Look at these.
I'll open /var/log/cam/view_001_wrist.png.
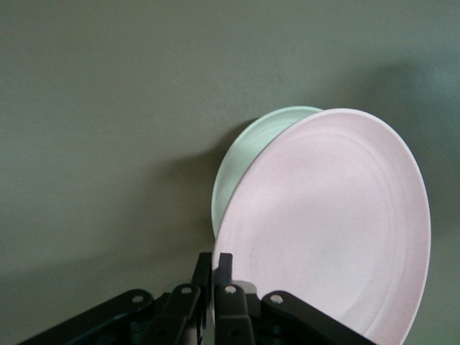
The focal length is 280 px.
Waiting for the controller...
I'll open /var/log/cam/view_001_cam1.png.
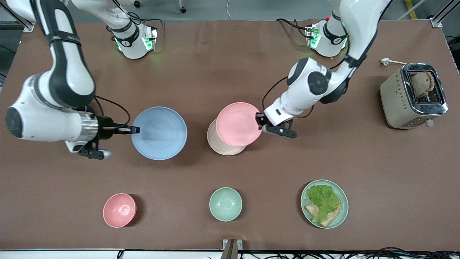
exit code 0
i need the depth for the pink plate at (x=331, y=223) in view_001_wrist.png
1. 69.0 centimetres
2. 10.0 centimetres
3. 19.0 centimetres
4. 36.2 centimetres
3
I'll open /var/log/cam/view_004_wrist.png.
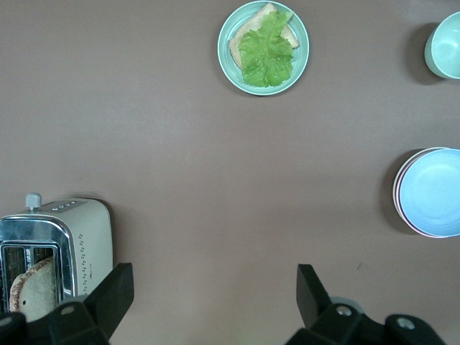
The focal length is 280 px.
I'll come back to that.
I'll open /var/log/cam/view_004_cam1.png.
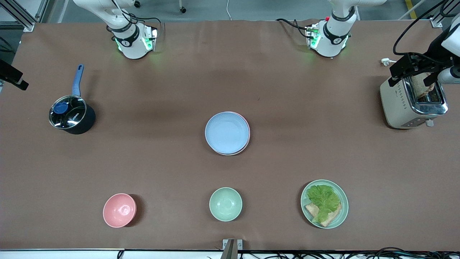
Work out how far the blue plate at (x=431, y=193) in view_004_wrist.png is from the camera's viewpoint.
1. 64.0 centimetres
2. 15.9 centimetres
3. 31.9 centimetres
1
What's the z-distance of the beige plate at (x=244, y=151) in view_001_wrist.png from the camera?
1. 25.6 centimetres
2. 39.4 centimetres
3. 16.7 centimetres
1
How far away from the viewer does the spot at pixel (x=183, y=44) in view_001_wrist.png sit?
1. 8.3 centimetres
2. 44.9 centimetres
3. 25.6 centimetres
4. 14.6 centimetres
3
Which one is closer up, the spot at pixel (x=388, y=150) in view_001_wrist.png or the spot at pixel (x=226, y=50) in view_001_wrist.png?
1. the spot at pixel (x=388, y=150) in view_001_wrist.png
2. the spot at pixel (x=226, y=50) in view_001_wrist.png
1
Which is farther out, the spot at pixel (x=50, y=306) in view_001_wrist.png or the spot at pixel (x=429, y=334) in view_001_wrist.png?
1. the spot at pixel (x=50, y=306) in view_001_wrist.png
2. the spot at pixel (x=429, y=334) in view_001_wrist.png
2
